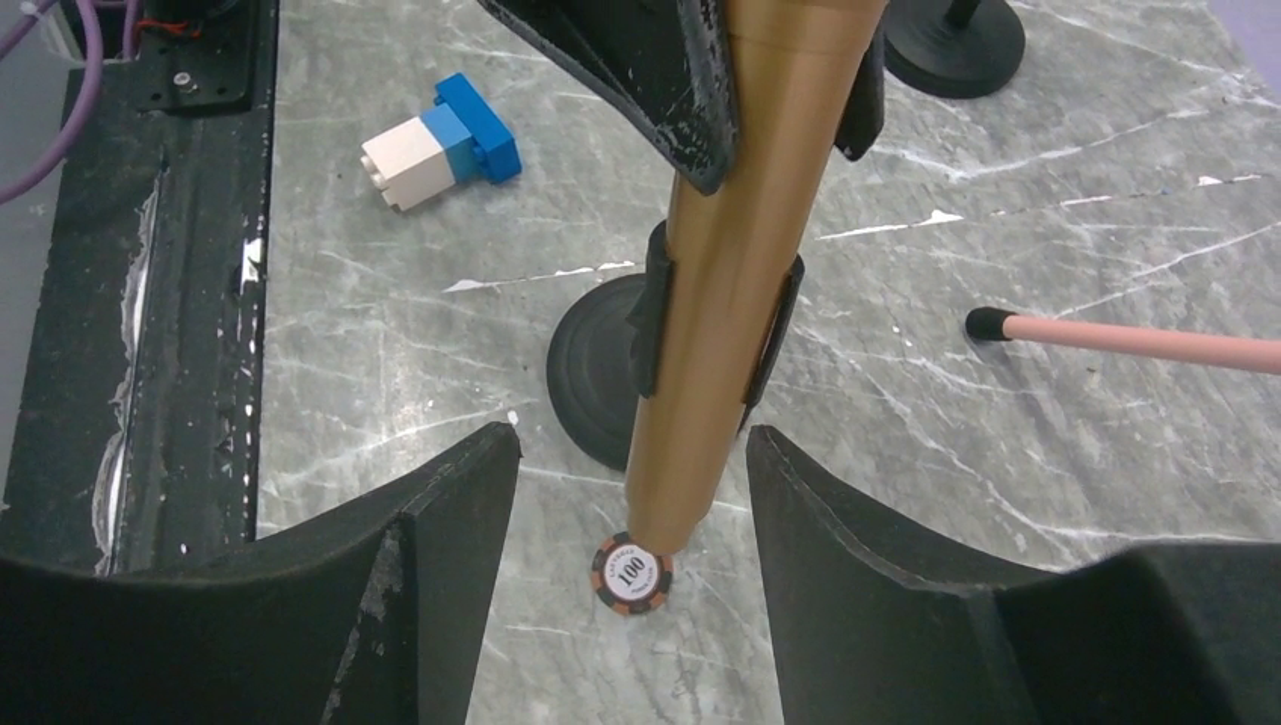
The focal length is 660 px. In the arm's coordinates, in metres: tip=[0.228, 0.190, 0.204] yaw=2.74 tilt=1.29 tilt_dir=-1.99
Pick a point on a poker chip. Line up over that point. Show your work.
Poker chip: pixel (629, 573)
Going straight down, the gripper lands at: (626, 510)
Error right in the picture ≈ 0.002 m
Error up in the picture ≈ -0.009 m
Picture right, in the arm's axes = (cos(yaw), sin(yaw)) = (cos(2.74), sin(2.74)) = (-0.920, 0.391)
Picture up, in the arm's axes = (-sin(yaw), cos(yaw)) = (-0.391, -0.920)
Move = error right × picture right + error up × picture up = 0.002 × (-0.920, 0.391) + (-0.009) × (-0.391, -0.920) = (0.002, 0.009) m
New position = tip + move = (0.228, 0.190) + (0.002, 0.009) = (0.230, 0.199) m
Distance to move = √(0.002² + 0.009²) = 0.009 m
Lined up to begin with (within 0.02 m)? 0.009 < 0.02, so yes
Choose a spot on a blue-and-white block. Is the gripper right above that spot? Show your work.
Blue-and-white block: pixel (450, 147)
Going straight down, the gripper lands at: (626, 510)
Error right in the picture ≈ -0.108 m
Error up in the picture ≈ 0.229 m
Picture right, in the arm's axes = (cos(yaw), sin(yaw)) = (cos(2.74), sin(2.74)) = (-0.920, 0.391)
Picture up, in the arm's axes = (-sin(yaw), cos(yaw)) = (-0.391, -0.920)
Move = error right × picture right + error up × picture up = -0.108 × (-0.920, 0.391) + 0.229 × (-0.391, -0.920) = (0.010, -0.253) m
New position = tip + move = (0.228, 0.190) + (0.010, -0.253) = (0.238, -0.063) m
Distance to move = √(0.010² + (-0.253)²) = 0.253 m
Lined up (within 0.02 m)? 0.253 ≥ 0.02, so no
